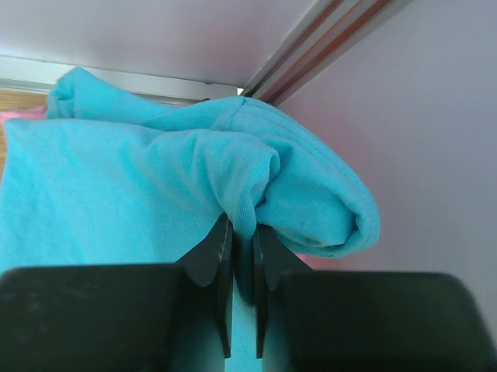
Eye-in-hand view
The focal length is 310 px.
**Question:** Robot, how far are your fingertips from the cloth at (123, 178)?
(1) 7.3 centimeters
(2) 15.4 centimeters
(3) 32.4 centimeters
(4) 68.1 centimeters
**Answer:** 1

